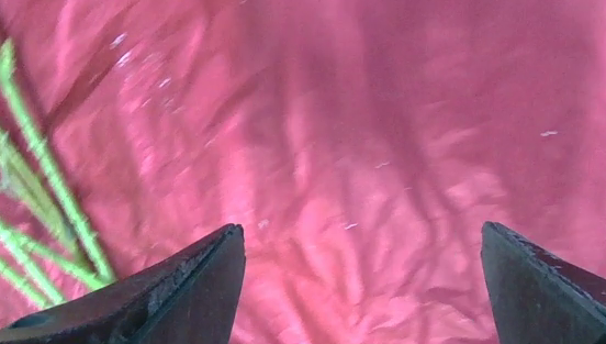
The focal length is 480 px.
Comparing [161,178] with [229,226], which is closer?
[229,226]

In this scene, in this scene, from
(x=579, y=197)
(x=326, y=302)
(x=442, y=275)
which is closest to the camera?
(x=579, y=197)

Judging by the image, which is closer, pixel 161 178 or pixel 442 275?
pixel 442 275

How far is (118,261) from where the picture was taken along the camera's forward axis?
270 mm

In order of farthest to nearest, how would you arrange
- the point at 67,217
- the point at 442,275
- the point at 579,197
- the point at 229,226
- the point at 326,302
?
the point at 67,217, the point at 326,302, the point at 442,275, the point at 579,197, the point at 229,226

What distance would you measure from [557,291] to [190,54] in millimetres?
186

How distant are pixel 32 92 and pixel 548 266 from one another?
0.245m

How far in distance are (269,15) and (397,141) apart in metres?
0.077

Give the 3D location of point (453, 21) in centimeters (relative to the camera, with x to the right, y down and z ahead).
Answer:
(6.1, -6.1, 18.6)

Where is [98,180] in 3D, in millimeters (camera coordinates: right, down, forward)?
(-103, 5, 257)

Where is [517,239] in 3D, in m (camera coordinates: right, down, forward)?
(0.056, 0.018, 0.118)

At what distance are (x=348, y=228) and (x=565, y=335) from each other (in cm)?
14.8

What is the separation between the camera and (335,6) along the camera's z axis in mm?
198

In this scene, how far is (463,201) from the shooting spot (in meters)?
0.206

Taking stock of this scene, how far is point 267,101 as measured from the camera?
0.219 meters

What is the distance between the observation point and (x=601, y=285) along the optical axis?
86 millimetres

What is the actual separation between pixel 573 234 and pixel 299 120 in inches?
5.26

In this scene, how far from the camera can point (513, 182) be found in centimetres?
19.8

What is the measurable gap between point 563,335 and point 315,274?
16.5cm

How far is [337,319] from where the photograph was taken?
24.5 centimetres

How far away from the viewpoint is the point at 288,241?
23.8 cm

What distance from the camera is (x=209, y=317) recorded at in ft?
0.390

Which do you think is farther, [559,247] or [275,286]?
[275,286]
